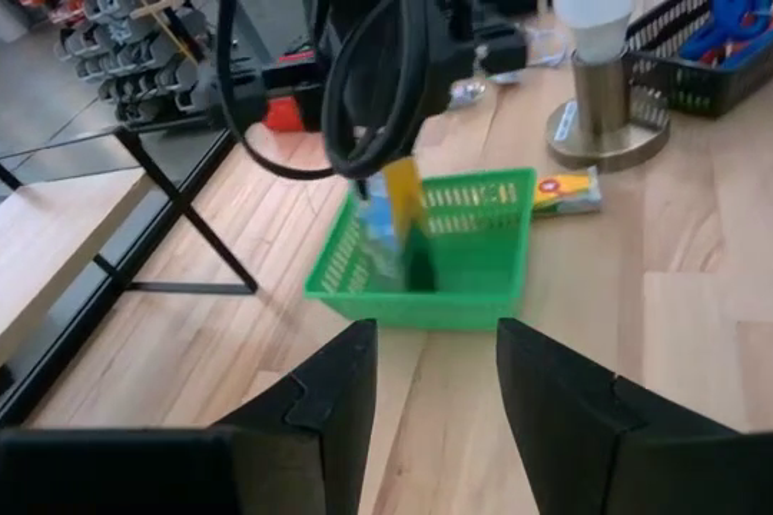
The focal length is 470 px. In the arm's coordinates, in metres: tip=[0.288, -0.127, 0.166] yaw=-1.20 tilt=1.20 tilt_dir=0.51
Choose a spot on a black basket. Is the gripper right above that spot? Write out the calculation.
Black basket: pixel (703, 90)
Where the gripper would land: below the image
Offset right in the image ≈ 0.192 m
Offset up in the image ≈ 0.279 m
Image right, in the arm's axes = (cos(yaw), sin(yaw)) = (cos(-1.20), sin(-1.20)) = (0.362, -0.932)
Image up, in the arm's axes = (-sin(yaw), cos(yaw)) = (0.932, 0.362)
Move = offset right · image right + offset up · image up = 0.192 · (0.362, -0.932) + 0.279 · (0.932, 0.362) = (0.330, -0.078) m
Target = tip + move = (0.288, -0.127) + (0.330, -0.078) = (0.618, -0.205) m
Distance to move = √(0.330² + (-0.078)²) = 0.339 m
Lined up (within 0.02 m)? 0.339 ≥ 0.02, so no
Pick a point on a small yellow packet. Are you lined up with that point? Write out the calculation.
Small yellow packet: pixel (567, 193)
Where the gripper would land: below the image
Offset right in the image ≈ 0.072 m
Offset up in the image ≈ 0.224 m
Image right, in the arm's axes = (cos(yaw), sin(yaw)) = (cos(-1.20), sin(-1.20)) = (0.362, -0.932)
Image up, in the arm's axes = (-sin(yaw), cos(yaw)) = (0.932, 0.362)
Move = offset right · image right + offset up · image up = 0.072 · (0.362, -0.932) + 0.224 · (0.932, 0.362) = (0.235, 0.014) m
Target = tip + move = (0.288, -0.127) + (0.235, 0.014) = (0.523, -0.113) m
Distance to move = √(0.235² + 0.014²) = 0.235 m
Lined up (within 0.02 m)? 0.235 ≥ 0.02, so no
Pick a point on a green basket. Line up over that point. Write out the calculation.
Green basket: pixel (477, 202)
Where the gripper would land: below the image
Offset right in the image ≈ 0.007 m
Offset up in the image ≈ 0.222 m
Image right, in the arm's axes = (cos(yaw), sin(yaw)) = (cos(-1.20), sin(-1.20)) = (0.362, -0.932)
Image up, in the arm's axes = (-sin(yaw), cos(yaw)) = (0.932, 0.362)
Move = offset right · image right + offset up · image up = 0.007 · (0.362, -0.932) + 0.222 · (0.932, 0.362) = (0.209, 0.074) m
Target = tip + move = (0.288, -0.127) + (0.209, 0.074) = (0.497, -0.053) m
Distance to move = √(0.209² + 0.074²) = 0.222 m
Lined up already (within 0.02 m)? 0.222 ≥ 0.02, so no
